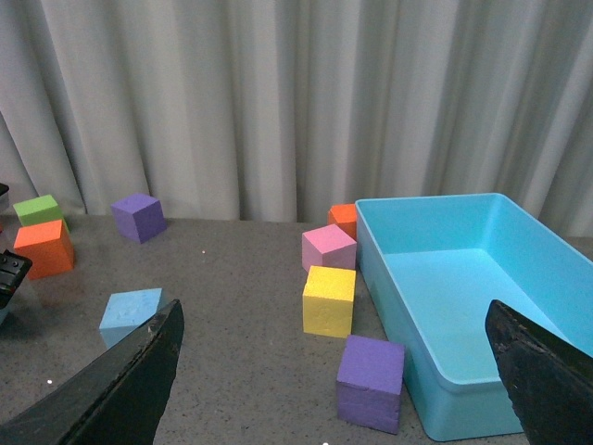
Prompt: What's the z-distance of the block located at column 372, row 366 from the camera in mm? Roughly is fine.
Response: Roughly 344mm

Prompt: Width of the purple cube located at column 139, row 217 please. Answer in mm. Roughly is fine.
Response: Roughly 80mm

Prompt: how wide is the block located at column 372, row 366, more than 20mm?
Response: Yes

